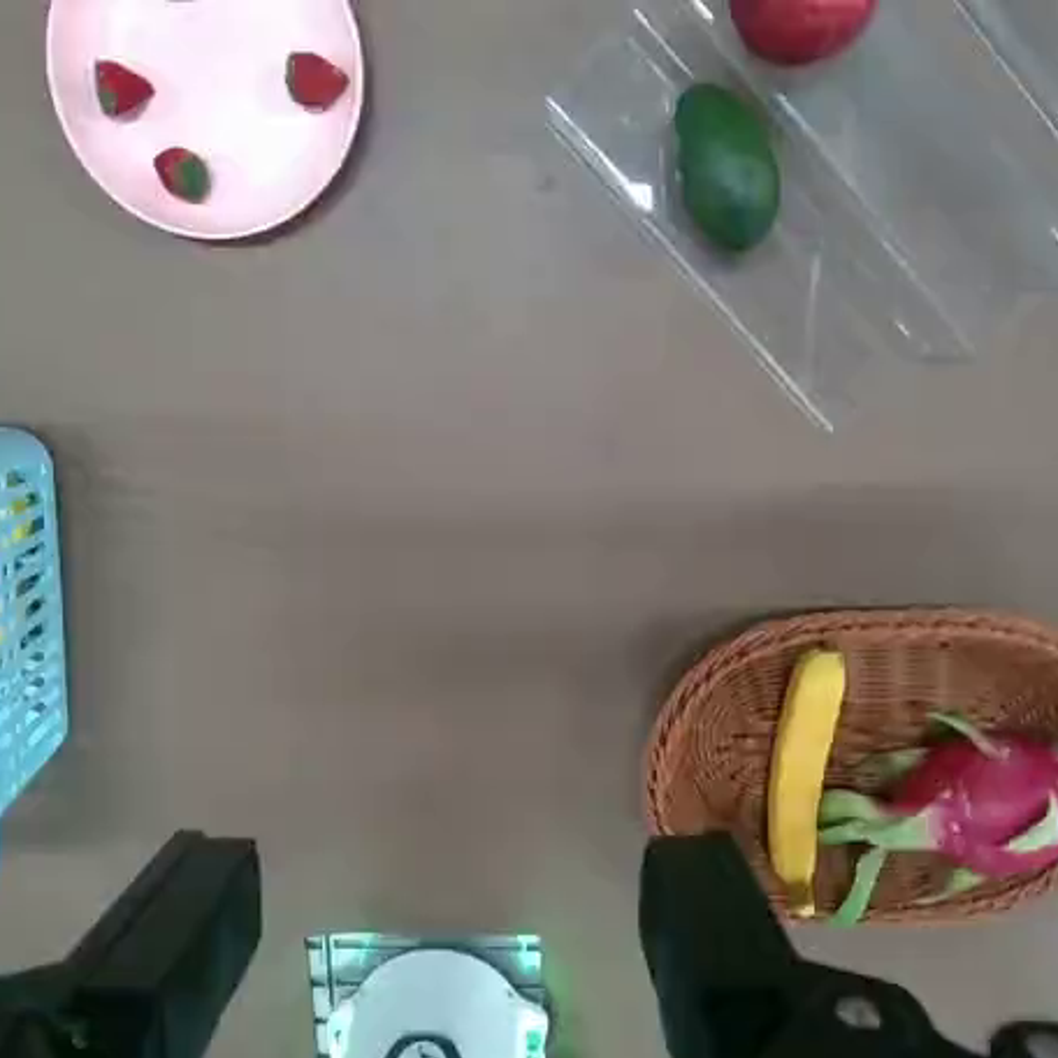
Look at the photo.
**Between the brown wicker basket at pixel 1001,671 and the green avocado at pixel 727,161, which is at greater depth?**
The brown wicker basket.

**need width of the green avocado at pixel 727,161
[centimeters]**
5.5 centimetres.

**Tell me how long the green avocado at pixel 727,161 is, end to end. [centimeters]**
9.2 centimetres.

